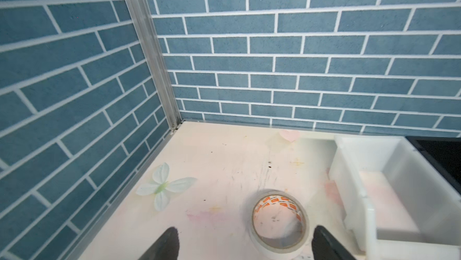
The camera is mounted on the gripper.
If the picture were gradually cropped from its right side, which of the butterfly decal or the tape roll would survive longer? the butterfly decal
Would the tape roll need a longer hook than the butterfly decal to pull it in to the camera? no
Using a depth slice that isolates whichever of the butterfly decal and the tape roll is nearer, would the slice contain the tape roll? yes
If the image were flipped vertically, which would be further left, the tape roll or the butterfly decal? the butterfly decal
